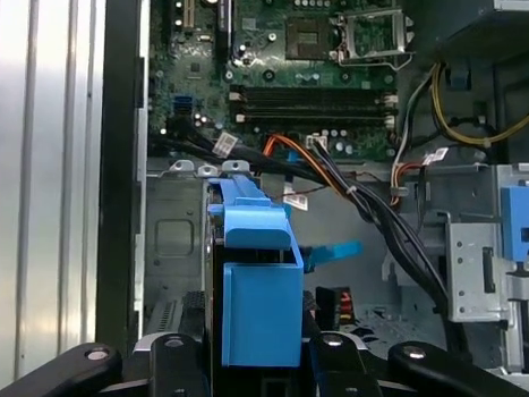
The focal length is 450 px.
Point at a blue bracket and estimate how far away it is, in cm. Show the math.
Position in the image: (262, 292)
Opposite edges: (223, 274), (302, 267)
Size in the image = sqrt((302 - 223)^2 + (274 - 267)^2) = 79 px
Physical size ≈ 2.0 cm
Depth = focal length * physical size / size in the image = 450 * 2.0 / 79 = 11.4 cm
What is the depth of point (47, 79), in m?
0.448
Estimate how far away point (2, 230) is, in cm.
43.1
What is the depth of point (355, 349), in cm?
11.0
